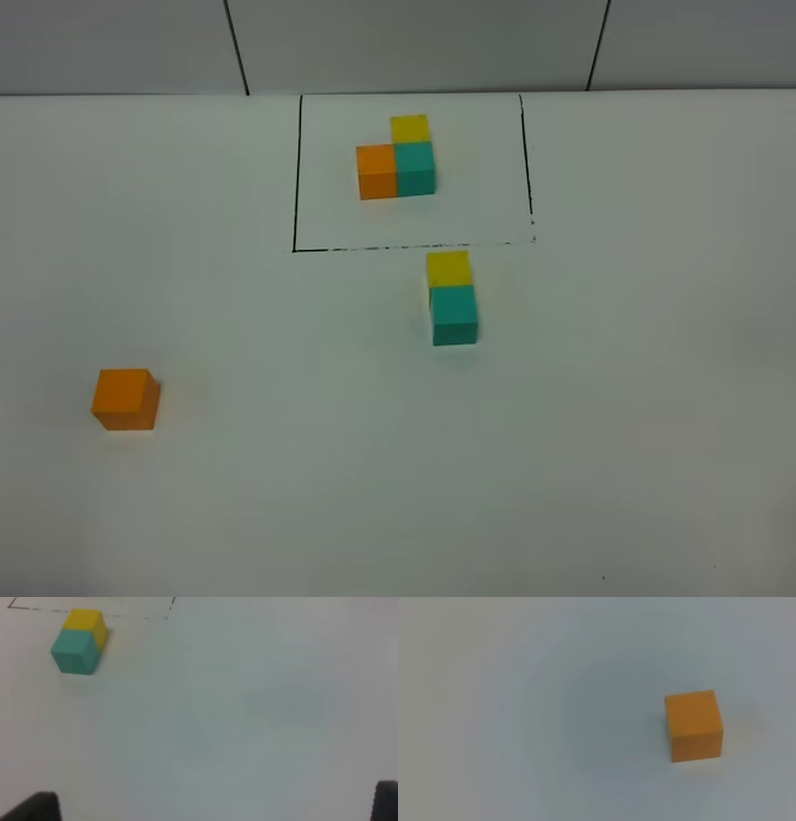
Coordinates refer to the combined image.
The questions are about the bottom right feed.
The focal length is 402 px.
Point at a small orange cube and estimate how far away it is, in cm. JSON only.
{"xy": [695, 725], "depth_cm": 35.3}
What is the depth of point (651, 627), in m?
0.483
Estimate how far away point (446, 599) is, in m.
0.541
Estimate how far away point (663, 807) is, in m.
0.359
